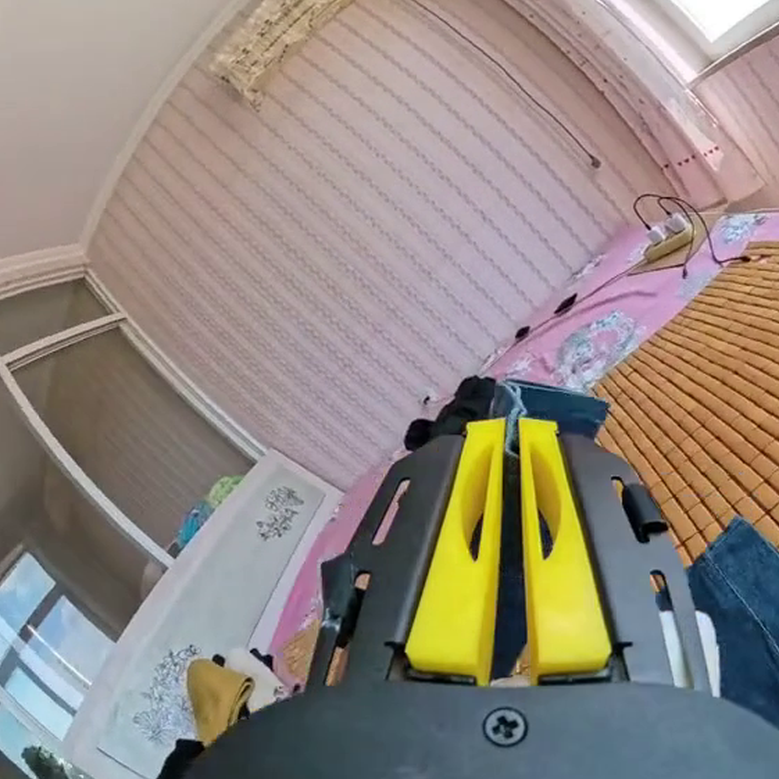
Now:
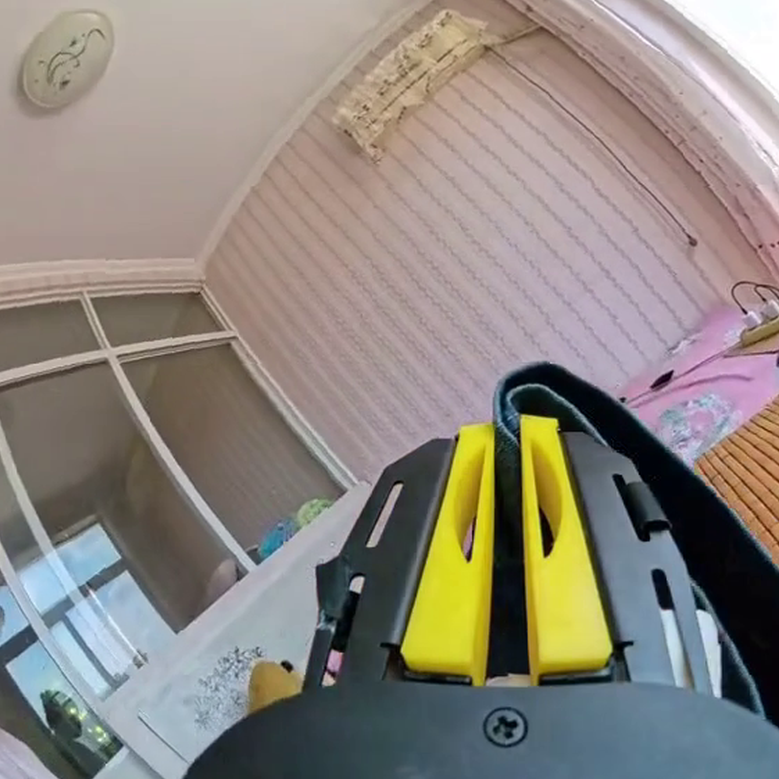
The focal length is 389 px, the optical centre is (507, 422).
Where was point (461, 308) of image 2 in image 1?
[353, 252]
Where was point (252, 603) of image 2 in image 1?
[176, 600]
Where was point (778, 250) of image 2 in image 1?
[685, 168]
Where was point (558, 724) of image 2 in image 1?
on the gripper
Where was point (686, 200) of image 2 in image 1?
[587, 122]
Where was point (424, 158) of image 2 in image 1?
[305, 98]
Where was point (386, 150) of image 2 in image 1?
[267, 93]
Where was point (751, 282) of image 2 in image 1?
[654, 195]
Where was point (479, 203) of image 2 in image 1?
[365, 138]
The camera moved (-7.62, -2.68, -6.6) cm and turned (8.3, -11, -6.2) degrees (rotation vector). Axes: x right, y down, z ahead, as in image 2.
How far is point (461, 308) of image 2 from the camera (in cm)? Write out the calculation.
Match in image 1: (353, 252)
Lens distortion: too large to triangulate
Depth by eye ≈ 192.4 cm
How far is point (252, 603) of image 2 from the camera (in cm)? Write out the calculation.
Match in image 1: (176, 600)
Lens distortion: too large to triangulate
Depth by eye ≈ 142.9 cm
